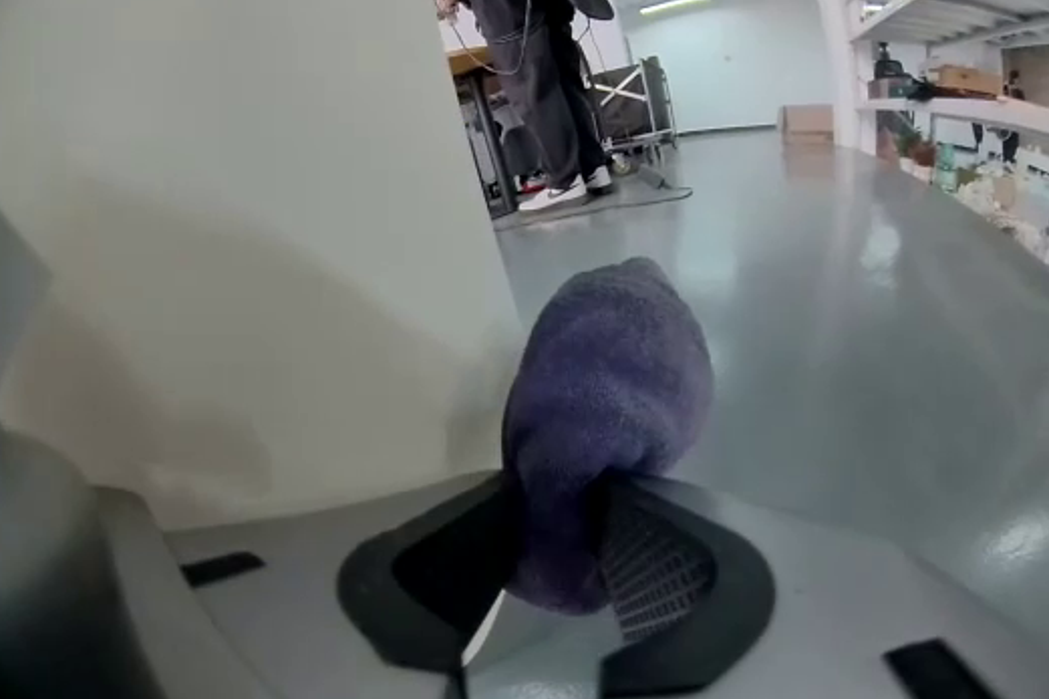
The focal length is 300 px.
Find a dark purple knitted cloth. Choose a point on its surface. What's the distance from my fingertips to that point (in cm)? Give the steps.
Where the fingertips would meet: at (533, 461), depth ≈ 10.7 cm
Dark purple knitted cloth: at (615, 381), depth ≈ 7.4 cm
Ahead = object depth − fingertip depth = 7.4 − 10.7 = -3.3 cm
Right of the fingertips ≈ 2.3 cm
Down from the fingertips ≈ -3.7 cm
Distance = √(ahead² + right² + down²) = √((-3.3)² + 2.3² + (-3.7)²) = 5.5 cm
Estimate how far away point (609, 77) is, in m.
1.998
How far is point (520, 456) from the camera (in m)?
0.078
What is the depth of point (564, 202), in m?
1.217
